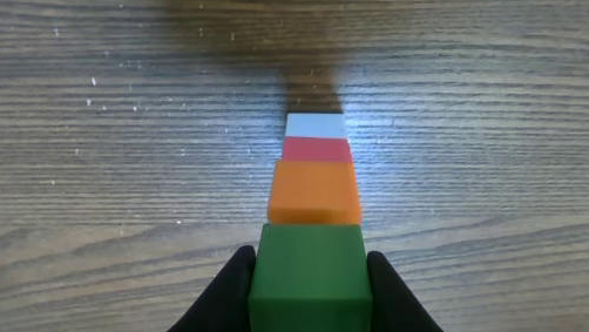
[request] I want to know how far the spot at (320, 214) is from the camera.
[reply] 10.6 cm
[request] Please report the distance between the lens and the pale cube near (316, 126).
[reply] 16.3 cm
[request] I'm wondering how far the tabletop near (76, 171) is from the pale cube near (316, 126).
[reply] 12.2 cm
[request] which is deeper the green cube near (309, 289) or the spot at (417, 96)
[reply] the spot at (417, 96)
[request] Does the orange cube near (313, 192) appear closer to the camera than the tabletop near (76, 171) in this picture?
[reply] yes
[request] I'm checking: the spot at (112, 26) further than 9.2 cm from the camera?
[reply] yes
[request] I want to know how far the spot at (291, 251) is from the camera.
[reply] 8.8 cm
